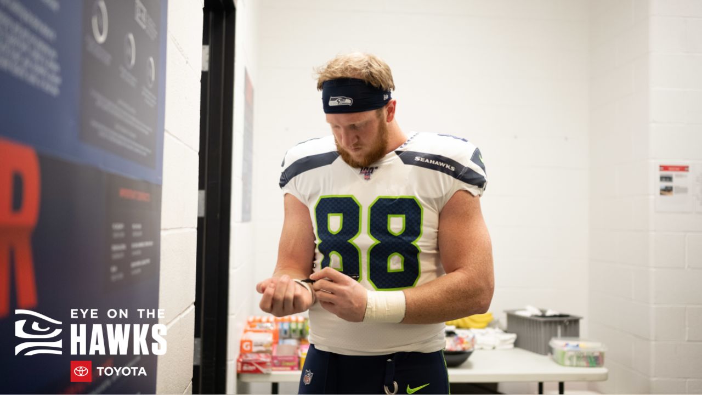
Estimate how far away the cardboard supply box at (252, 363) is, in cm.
261.3
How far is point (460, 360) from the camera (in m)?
2.668
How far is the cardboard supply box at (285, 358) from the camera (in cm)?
264.1
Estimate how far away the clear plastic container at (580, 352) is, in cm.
284.2
